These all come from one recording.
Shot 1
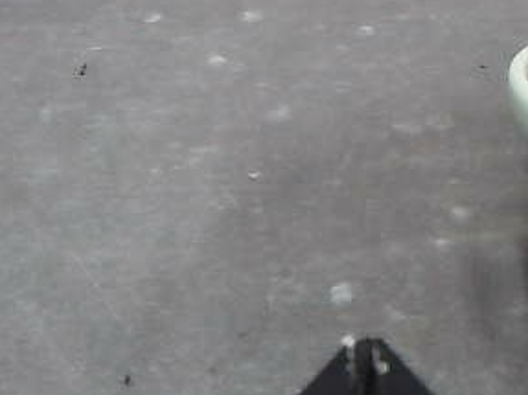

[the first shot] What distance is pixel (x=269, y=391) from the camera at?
283mm.
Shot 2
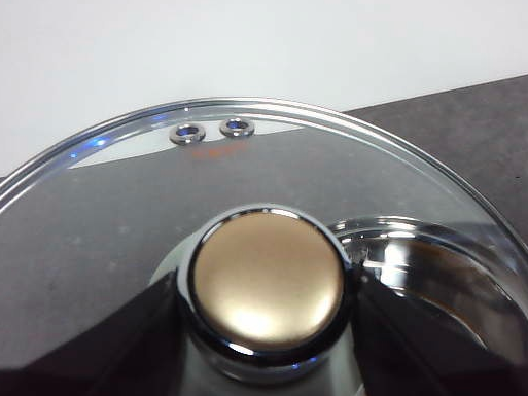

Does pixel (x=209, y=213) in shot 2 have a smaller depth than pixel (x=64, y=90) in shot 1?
Nope.
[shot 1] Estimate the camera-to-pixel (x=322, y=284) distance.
329mm.
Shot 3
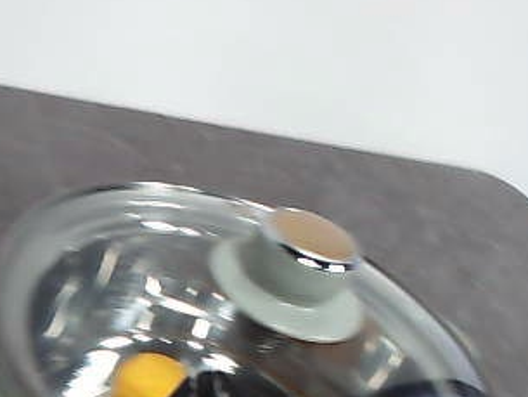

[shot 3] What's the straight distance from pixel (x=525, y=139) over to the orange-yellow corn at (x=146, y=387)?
963mm.
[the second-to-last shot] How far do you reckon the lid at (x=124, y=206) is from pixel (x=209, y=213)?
127mm.
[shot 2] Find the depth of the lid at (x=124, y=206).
665mm.
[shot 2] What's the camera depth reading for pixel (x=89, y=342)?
90mm.
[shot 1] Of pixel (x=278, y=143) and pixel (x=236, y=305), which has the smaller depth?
Pixel (x=236, y=305).
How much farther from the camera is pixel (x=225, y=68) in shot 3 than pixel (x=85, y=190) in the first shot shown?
526mm.
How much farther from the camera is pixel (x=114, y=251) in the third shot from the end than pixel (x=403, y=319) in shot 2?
261mm.
